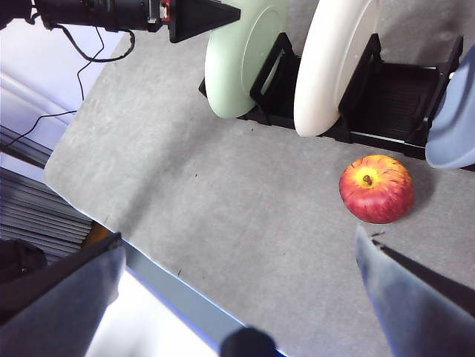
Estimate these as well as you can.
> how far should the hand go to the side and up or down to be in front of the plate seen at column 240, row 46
left by 0.3 centimeters; up by 7.3 centimeters
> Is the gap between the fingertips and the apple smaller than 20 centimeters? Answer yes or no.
no
